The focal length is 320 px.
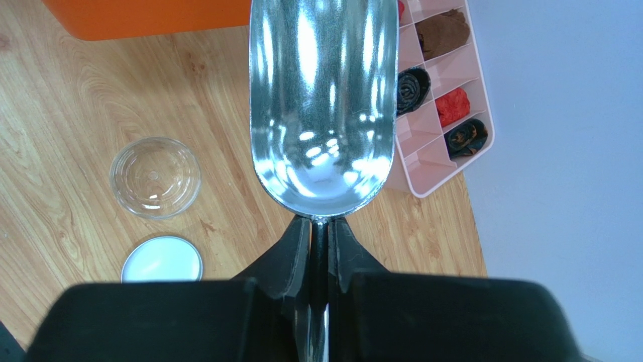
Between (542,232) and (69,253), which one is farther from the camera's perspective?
(542,232)

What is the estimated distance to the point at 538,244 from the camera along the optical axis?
2.001 ft

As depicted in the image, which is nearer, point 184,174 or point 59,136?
point 59,136

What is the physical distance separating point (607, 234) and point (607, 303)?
0.143m

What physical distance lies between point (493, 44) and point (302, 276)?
1.923 feet

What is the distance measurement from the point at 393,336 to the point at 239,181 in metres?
0.406

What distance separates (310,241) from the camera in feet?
0.363

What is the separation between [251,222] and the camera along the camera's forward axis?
0.433 m

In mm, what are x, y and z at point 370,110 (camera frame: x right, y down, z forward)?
(19, -24, 113)

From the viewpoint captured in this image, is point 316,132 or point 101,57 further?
point 101,57

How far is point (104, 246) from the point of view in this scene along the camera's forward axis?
0.345 meters

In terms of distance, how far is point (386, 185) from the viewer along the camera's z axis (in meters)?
0.538

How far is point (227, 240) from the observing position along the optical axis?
416mm

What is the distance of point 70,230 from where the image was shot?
12.93 inches

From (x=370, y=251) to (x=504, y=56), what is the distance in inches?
15.17

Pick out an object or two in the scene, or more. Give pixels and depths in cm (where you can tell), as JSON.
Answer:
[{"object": "clear jar", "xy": [154, 177]}, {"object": "white lid", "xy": [162, 260], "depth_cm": 37.2}, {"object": "metal scoop", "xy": [324, 98], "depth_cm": 11.1}]

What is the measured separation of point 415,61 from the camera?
499 millimetres

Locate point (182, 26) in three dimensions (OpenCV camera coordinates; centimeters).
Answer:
(-10.7, -12.2, 25.7)
